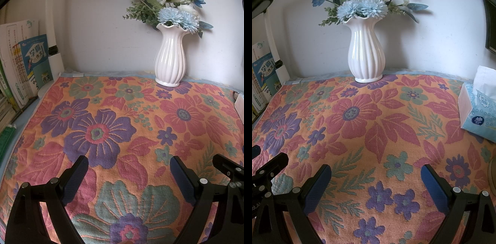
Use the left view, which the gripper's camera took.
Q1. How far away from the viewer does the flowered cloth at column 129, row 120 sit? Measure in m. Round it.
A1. I'd say 0.20 meters.

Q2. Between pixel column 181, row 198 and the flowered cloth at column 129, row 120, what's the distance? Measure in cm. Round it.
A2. Just about 14 centimeters.

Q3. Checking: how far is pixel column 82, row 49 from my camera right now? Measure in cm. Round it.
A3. Approximately 34 centimeters.

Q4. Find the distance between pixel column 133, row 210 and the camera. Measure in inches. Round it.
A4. It's 4 inches away.

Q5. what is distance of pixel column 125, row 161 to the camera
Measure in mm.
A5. Roughly 142 millimeters from the viewpoint.

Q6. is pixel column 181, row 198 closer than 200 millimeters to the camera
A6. Yes

